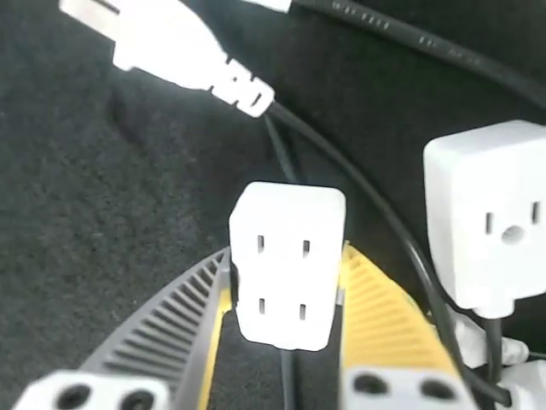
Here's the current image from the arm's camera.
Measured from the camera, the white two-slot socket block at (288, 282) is 4.1 inches away.
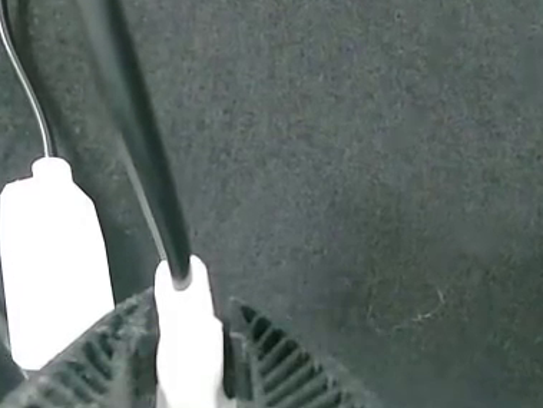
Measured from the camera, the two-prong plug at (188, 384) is 4.6 inches away.
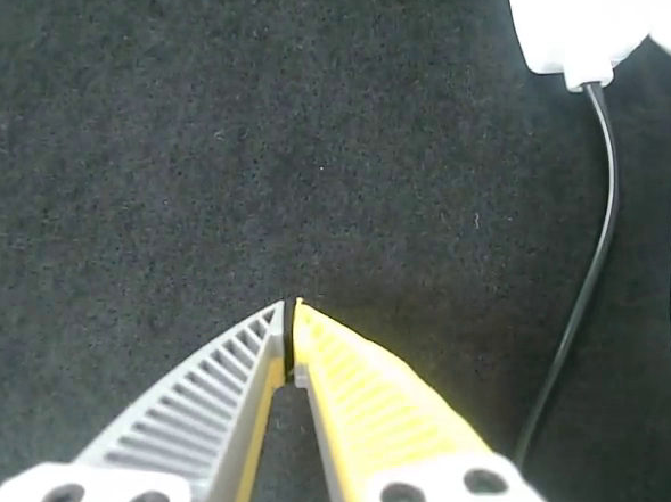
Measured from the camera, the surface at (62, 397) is 5.6 inches away.
